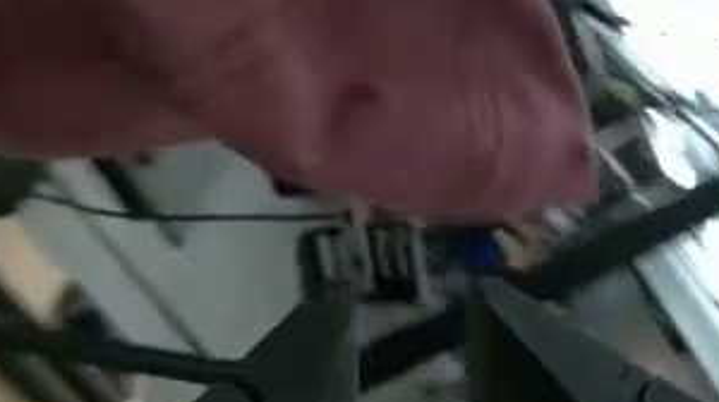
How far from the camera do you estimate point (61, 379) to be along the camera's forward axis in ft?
2.603

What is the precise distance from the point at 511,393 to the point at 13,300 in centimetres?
78.7

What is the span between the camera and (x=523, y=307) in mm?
94

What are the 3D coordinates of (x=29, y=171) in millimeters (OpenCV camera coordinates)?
(-282, -26, 654)

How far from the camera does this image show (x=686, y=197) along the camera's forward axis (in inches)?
27.18

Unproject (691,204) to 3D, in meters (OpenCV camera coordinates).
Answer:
(0.291, 0.003, 0.690)

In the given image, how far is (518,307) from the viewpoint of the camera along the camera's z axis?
9.3cm

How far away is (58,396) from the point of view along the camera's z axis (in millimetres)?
779

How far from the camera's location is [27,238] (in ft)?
2.812

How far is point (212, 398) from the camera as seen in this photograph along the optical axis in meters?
0.070

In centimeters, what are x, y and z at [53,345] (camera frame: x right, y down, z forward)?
(-29.6, 14.0, 74.7)

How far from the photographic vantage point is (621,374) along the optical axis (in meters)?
0.075

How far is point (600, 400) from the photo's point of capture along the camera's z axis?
0.071 metres
